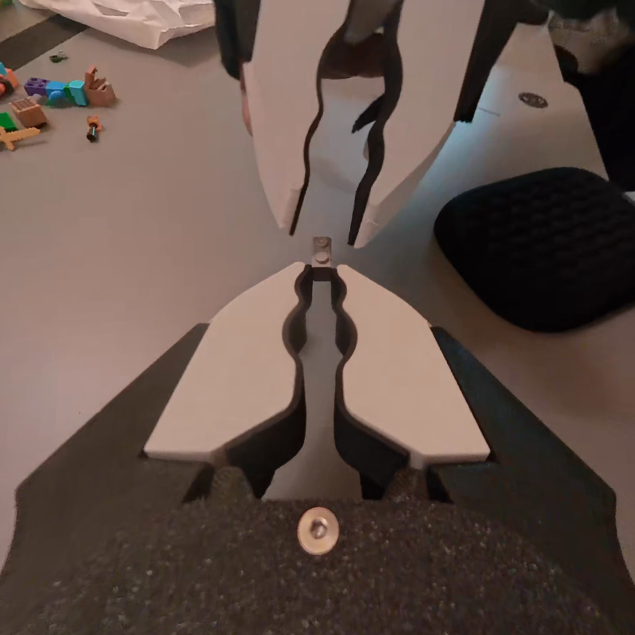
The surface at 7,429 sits 16.8 cm from the camera.
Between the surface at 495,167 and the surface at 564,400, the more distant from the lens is the surface at 495,167.
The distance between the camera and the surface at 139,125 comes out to 28.8 cm.
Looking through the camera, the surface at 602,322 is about 23.2 cm away.
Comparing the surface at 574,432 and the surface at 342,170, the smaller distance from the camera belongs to the surface at 574,432.
